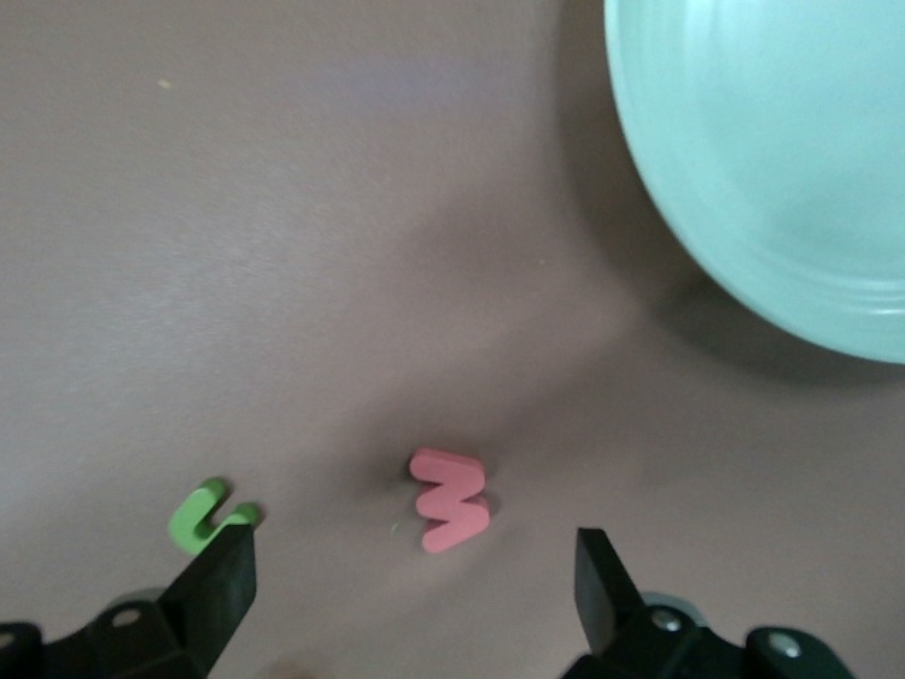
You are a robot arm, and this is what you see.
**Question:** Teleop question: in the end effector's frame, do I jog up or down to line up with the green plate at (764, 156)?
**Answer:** up

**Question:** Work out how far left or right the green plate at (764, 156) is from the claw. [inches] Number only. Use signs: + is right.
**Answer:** 4.1

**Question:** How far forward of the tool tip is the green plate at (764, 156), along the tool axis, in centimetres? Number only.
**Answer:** 1.4

